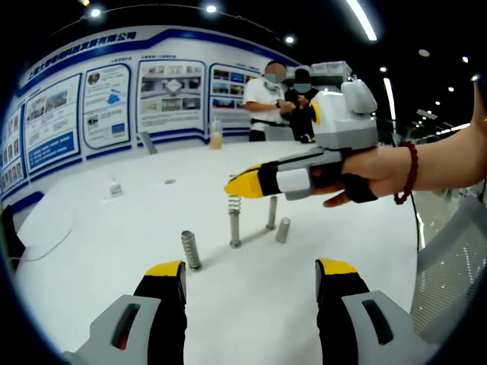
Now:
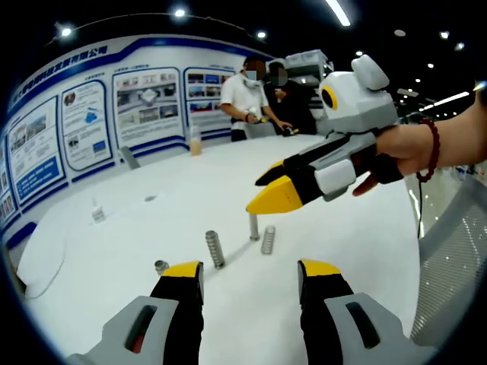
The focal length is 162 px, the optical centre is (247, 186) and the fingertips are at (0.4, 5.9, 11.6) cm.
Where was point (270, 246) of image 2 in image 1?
[284, 235]
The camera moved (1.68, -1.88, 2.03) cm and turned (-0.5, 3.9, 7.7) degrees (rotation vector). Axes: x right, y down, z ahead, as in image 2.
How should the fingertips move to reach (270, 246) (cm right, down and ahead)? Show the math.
In image 1: (284, 235)
Lens distortion: small
Without the rotation = (284, 235) rotated by (0.5, -3.9, -7.7) degrees = (279, 228)
Parallax in y = 228 − 246 = -18 px
Pixels from centre = 228 − 186 = 42 px
Depth = (focal length × move down − pixels from centre × move ahead) / parallax = (162 × (-1.88) − 42 × 2.03) / (-18) = (-304.56 − 85.26) / (-18) = -389.82 / (-18) = 21.7 cm
Right of the camera ≈ 3.3 cm
Down from the camera ≈ 8.5 cm
From the fingertips = (right, down, depth) − fingertips = (3.3, 8.5, 21.7) − (0.4, 5.9, 11.6) = (2.9, 2.6, 10.1) cm
Between the fingers? no
